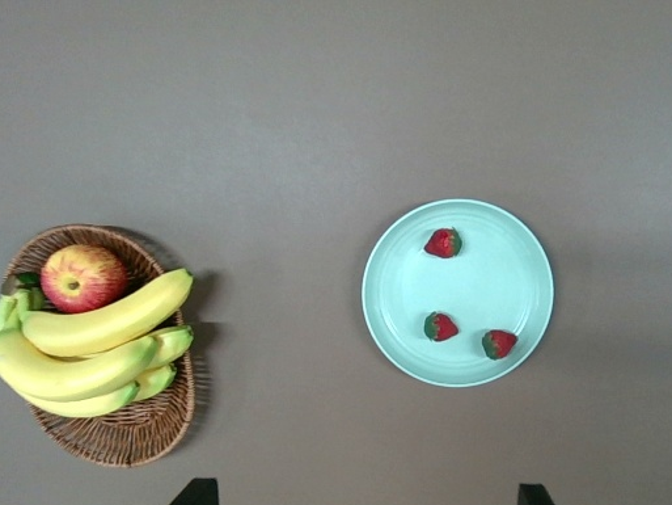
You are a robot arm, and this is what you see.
Give your best guess for how wide the pale mint-green plate is. -> My estimate is 20.0 cm.
Guess how far the apple is from the lens. -> It's 50.3 cm away.
Let me know the depth of the pale mint-green plate. -> Approximately 54.6 cm.
